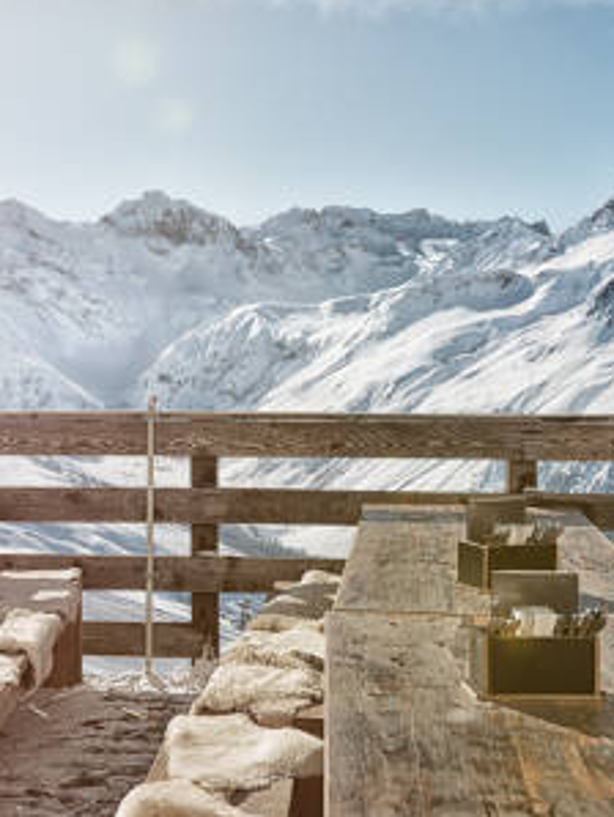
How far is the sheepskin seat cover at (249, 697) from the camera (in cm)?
312.3
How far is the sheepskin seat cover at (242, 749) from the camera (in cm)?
274.1
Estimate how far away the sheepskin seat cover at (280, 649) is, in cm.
354.4
